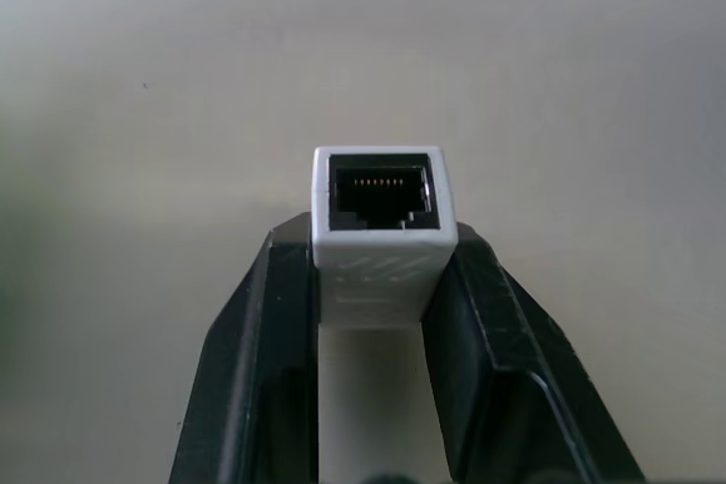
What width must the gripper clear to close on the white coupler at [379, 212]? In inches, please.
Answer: 0.8
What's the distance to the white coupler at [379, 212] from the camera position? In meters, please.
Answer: 0.082
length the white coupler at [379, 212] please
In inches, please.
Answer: 1.2
